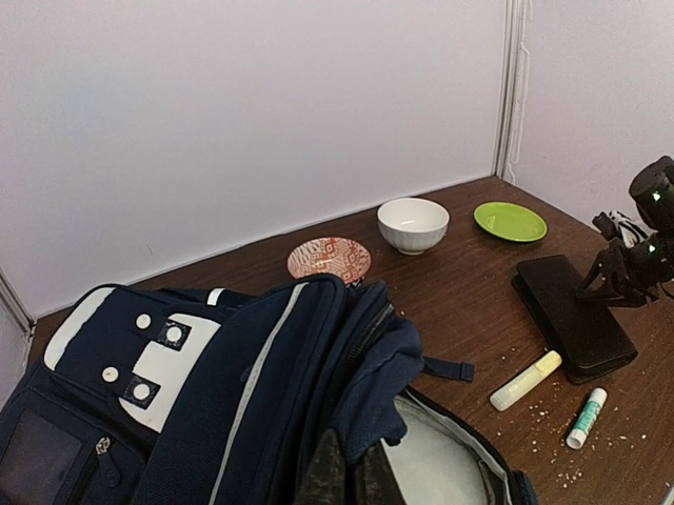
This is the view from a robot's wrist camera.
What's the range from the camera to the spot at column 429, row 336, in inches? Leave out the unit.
17.7
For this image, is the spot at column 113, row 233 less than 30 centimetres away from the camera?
No.
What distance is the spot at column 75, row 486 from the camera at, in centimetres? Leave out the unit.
20.9
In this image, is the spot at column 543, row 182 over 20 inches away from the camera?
Yes.
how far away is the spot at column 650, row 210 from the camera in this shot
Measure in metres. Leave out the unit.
0.284
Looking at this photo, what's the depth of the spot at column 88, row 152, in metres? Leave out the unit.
0.442
